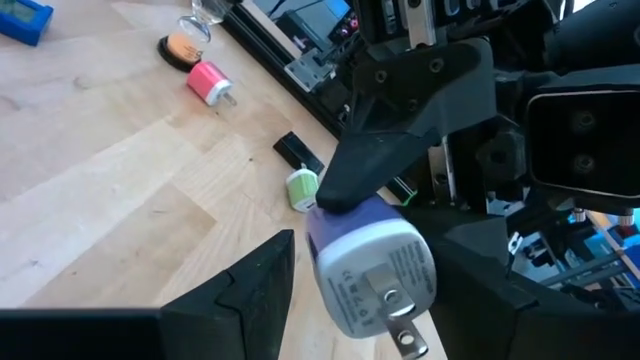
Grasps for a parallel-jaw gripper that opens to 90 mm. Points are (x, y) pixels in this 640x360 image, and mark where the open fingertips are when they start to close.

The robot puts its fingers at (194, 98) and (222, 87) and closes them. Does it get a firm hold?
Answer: Yes

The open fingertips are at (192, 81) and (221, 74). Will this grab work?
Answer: No

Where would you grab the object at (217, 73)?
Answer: [[173, 75], [236, 102]]

